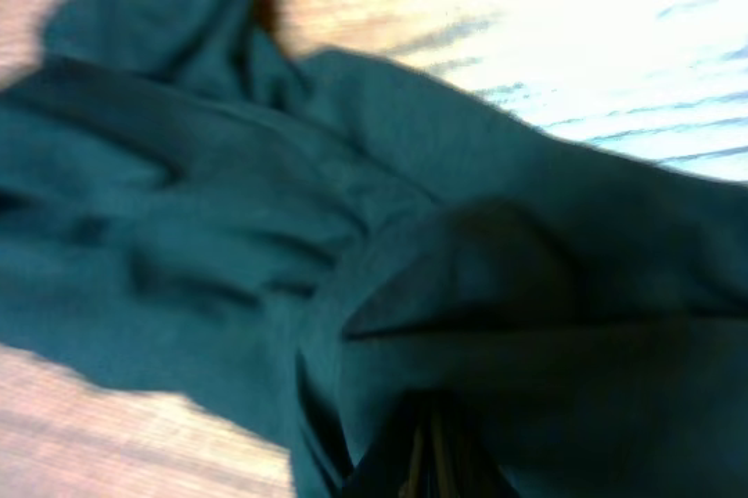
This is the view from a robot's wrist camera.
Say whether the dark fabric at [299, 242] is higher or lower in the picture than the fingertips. The dark fabric at [299, 242] is higher in the picture.
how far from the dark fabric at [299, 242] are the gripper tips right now Straight-line range from the fingertips to the dark fabric at [299, 242]: 101 millimeters.
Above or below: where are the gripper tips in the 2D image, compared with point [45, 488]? The gripper tips appear above point [45, 488] in the 2D image.
